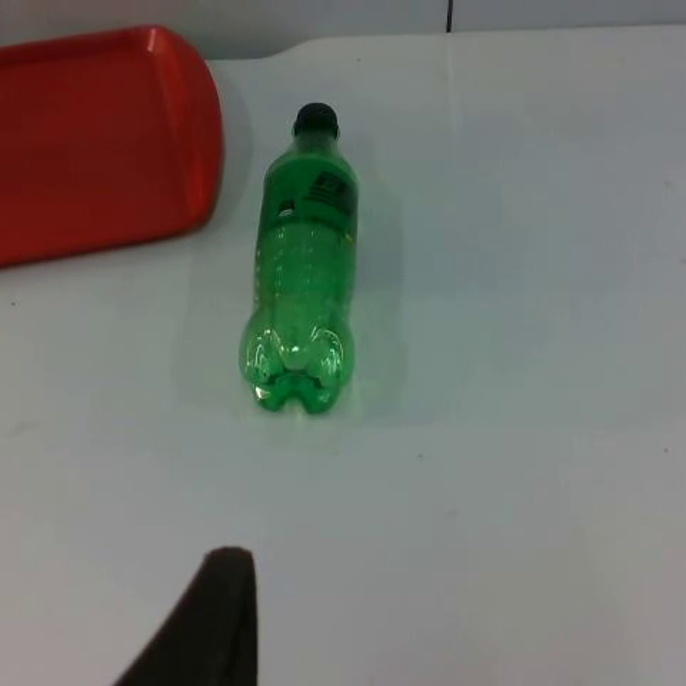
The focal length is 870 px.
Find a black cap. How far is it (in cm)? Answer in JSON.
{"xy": [316, 117], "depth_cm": 59.6}
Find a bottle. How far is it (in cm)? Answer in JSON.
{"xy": [297, 342], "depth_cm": 45.4}
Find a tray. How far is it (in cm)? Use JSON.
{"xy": [69, 146], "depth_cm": 65.4}
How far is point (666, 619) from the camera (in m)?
0.40
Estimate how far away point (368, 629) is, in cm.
40.4
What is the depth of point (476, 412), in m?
0.48
